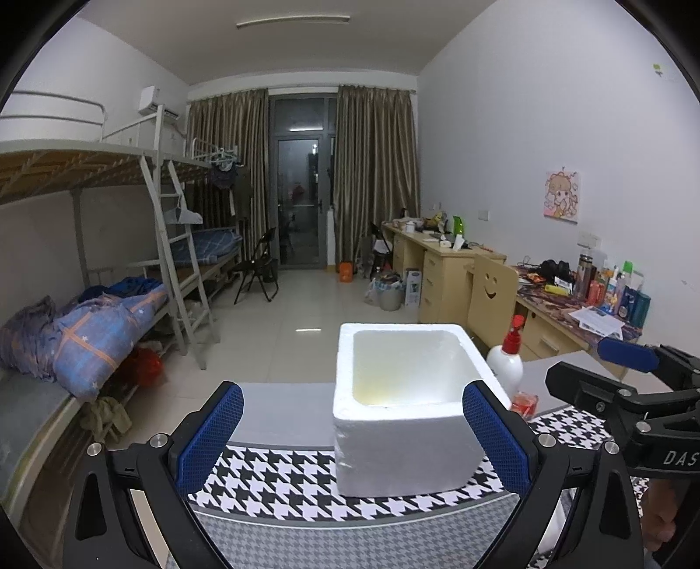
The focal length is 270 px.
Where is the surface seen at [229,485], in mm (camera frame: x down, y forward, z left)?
(240, 271, 163)

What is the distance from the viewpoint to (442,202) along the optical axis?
2847 millimetres

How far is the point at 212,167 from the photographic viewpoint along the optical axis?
2182 millimetres

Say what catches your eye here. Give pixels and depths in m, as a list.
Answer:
- white foam box (407, 420): 0.212 m
- houndstooth cloth (280, 477): 0.298 m

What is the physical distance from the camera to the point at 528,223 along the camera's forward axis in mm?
1502

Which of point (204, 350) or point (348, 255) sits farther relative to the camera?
point (348, 255)

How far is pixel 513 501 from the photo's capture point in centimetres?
23.6

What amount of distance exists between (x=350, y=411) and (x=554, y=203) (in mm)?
1738

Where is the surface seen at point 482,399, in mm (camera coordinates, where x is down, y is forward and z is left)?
(37, 91, -51)

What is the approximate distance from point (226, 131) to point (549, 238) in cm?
388.8

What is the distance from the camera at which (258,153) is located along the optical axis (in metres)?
3.078

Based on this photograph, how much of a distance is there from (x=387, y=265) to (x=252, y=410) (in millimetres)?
2775

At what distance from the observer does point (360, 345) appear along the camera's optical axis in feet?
1.176

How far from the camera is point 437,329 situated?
36.1 cm

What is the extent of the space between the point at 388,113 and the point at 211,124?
2.516m

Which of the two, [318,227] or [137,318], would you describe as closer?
[137,318]

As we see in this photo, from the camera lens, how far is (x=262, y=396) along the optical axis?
44.7cm

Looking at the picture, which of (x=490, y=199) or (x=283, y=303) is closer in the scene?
(x=490, y=199)
